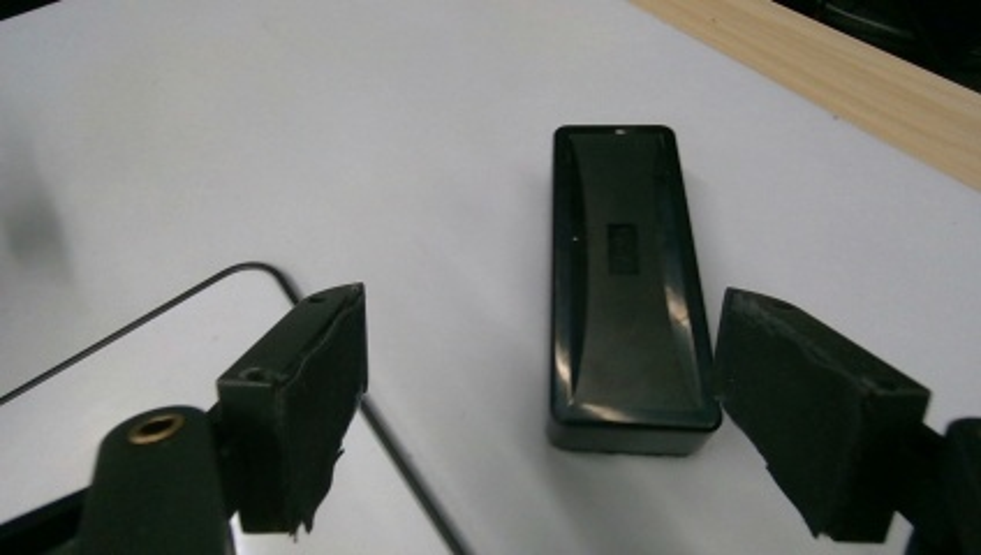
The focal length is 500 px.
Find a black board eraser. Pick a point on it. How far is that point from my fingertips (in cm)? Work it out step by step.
Where the fingertips would meet: at (529, 306), depth ≈ 11.2 cm
Black board eraser: at (632, 398), depth ≈ 14.7 cm
Forward = object depth - fingertip depth = 14.7 - 11.2 = 3.5 cm
Right of the fingertips ≈ 3.3 cm
Down from the fingertips ≈ 2.9 cm
Total distance = √(forward² + right² + down²) = √(3.5² + 3.3² + 2.9²) = 5.6 cm
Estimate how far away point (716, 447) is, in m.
0.164
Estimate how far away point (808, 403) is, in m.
0.074
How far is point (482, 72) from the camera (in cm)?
27.8
